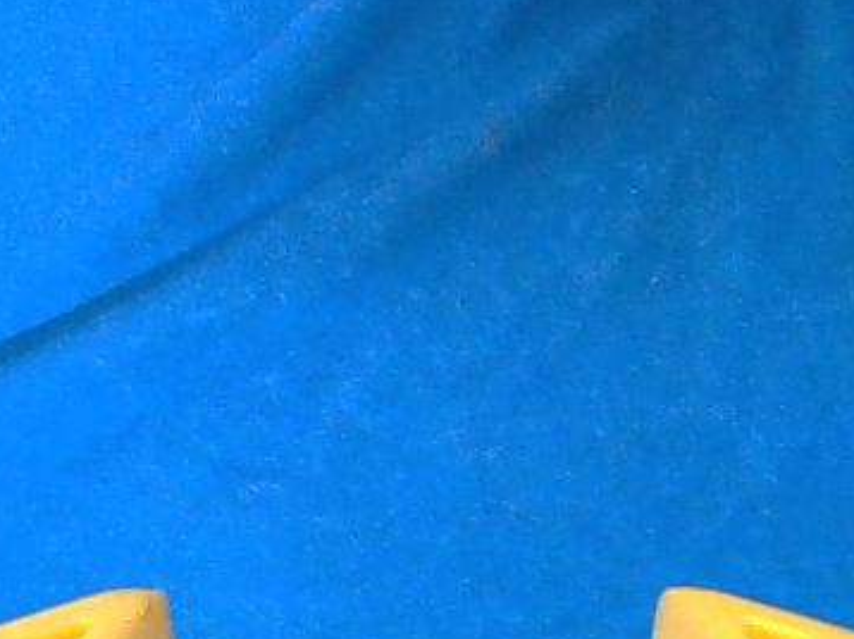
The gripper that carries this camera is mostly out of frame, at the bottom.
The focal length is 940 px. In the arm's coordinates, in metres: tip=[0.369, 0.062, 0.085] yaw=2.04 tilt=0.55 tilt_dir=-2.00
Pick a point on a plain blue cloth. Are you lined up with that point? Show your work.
Plain blue cloth: at (406, 194)
Where the gripper would land: (553, 482)
Error right in the image ≈ -0.026 m
Error up in the image ≈ 0.049 m
Image right, in the arm's axes = (cos(yaw), sin(yaw)) = (cos(2.04), sin(2.04)) = (-0.452, 0.892)
Image up, in the arm's axes = (-sin(yaw), cos(yaw)) = (-0.892, -0.452)
Move = error right × image right + error up × image up = -0.026 × (-0.452, 0.892) + 0.049 × (-0.892, -0.452) = (-0.032, -0.045) m
Target = tip + move = (0.369, 0.062) + (-0.032, -0.045) = (0.337, 0.017) m
Distance to move = √((-0.032)² + (-0.045)²) = 0.055 m
Lined up (within 0.02 m)? 0.055 ≥ 0.02, so no
